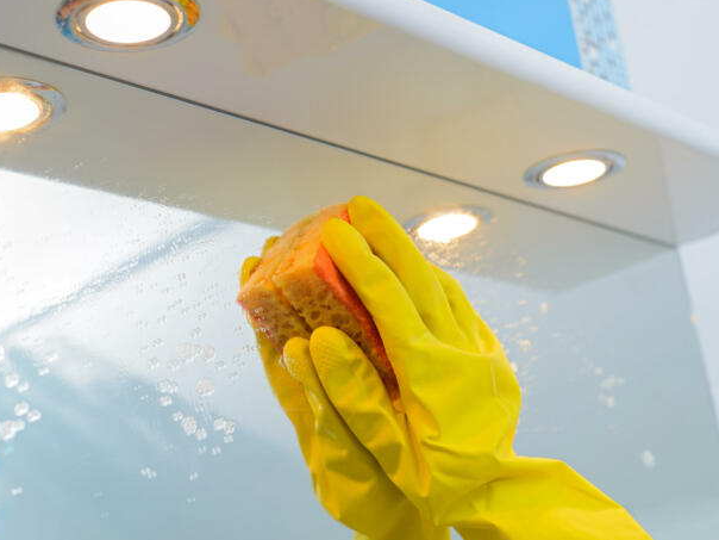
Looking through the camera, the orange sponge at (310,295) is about twenty-six inches away.
